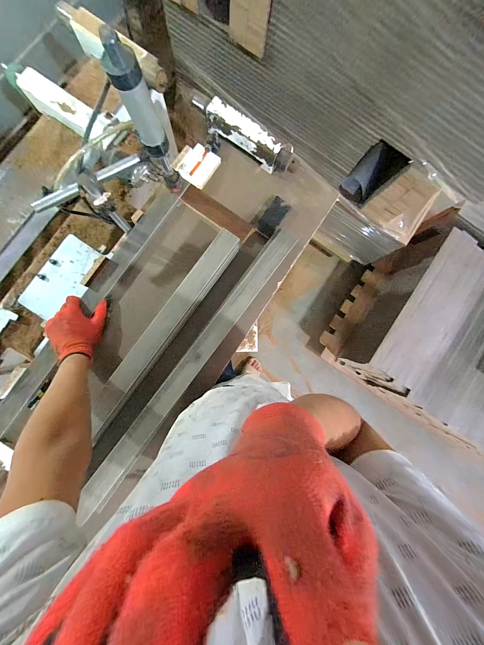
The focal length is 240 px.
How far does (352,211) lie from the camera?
3.752ft

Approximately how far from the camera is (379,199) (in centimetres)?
97.3

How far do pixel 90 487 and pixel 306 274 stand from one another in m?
1.380

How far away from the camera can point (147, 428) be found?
0.503 m

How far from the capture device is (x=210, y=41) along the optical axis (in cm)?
84.5

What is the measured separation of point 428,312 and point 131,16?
6.388 feet

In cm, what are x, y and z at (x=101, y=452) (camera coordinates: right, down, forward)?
(-30.6, 28.4, 51.4)

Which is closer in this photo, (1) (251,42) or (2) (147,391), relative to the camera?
(2) (147,391)

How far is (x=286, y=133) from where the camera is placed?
995 mm

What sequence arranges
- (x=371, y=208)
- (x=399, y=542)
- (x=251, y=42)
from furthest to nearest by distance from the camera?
(x=371, y=208), (x=251, y=42), (x=399, y=542)

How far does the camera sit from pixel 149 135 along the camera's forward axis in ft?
1.407

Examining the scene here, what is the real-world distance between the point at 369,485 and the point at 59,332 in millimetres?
614

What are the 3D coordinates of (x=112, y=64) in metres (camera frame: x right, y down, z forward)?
(-0.178, -0.355, 0.325)

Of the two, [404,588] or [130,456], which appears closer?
[404,588]

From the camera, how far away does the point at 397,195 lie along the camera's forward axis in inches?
35.28

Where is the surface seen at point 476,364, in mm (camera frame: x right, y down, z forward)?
(1145, 205, 1151)

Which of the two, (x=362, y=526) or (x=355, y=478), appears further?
(x=355, y=478)

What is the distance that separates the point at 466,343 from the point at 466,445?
0.507 meters

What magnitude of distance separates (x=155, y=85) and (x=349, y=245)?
1162 mm

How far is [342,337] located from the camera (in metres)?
1.345

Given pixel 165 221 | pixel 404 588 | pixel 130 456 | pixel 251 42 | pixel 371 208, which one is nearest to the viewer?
pixel 404 588

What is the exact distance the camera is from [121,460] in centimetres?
49.3

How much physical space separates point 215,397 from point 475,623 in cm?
35.6
